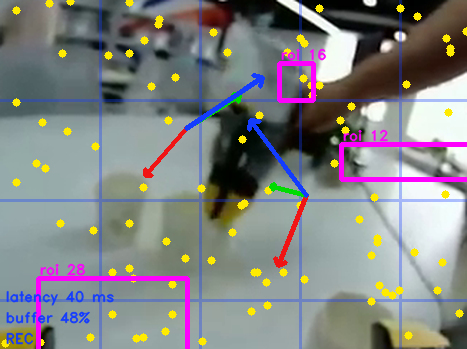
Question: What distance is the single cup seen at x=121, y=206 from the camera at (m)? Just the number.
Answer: 0.379

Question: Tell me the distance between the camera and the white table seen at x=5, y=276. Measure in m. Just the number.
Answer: 0.281

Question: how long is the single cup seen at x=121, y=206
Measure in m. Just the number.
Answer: 0.095

